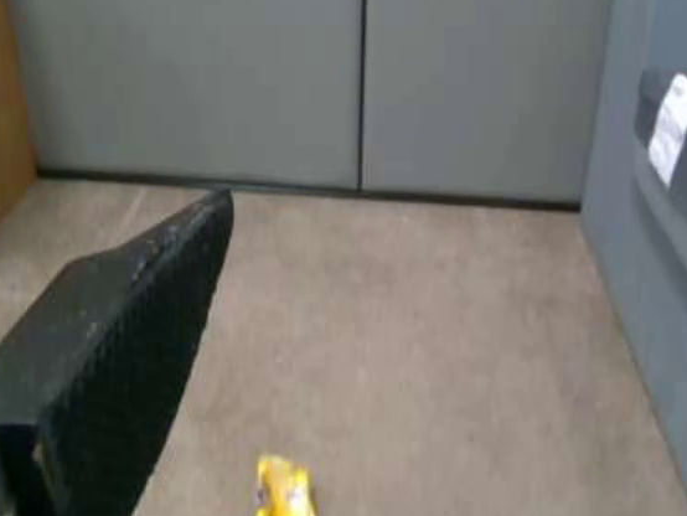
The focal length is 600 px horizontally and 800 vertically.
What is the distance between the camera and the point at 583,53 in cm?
96.6

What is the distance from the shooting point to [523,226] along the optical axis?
1.02 meters

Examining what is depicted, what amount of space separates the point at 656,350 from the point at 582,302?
0.20 m

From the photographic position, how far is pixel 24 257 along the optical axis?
3.180 feet

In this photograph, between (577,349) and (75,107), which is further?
(75,107)

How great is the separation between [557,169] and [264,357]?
59.4 centimetres

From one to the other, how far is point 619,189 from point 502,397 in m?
0.29

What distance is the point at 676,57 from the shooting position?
764 mm

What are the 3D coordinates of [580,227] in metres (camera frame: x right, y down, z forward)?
(0.416, -0.039, 1.019)

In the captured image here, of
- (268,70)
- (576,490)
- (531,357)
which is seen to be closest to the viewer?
(576,490)

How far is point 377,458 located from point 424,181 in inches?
20.07

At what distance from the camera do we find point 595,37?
951 millimetres

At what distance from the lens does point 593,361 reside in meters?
0.79

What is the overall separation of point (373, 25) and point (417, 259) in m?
0.30

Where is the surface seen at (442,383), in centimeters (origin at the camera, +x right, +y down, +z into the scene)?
(12.4, 11.8, 75.9)

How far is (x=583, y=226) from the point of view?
3.266 feet

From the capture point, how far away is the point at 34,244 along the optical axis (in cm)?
99.1

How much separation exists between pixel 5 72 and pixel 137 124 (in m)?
0.19

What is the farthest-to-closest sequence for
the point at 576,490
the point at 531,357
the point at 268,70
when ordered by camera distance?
the point at 268,70 → the point at 531,357 → the point at 576,490

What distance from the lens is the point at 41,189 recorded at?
3.646 ft

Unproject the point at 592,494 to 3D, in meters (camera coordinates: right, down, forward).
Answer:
(0.267, 0.192, 0.634)

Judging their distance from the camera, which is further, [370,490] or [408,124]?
[408,124]

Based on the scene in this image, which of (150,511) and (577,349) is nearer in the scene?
(150,511)
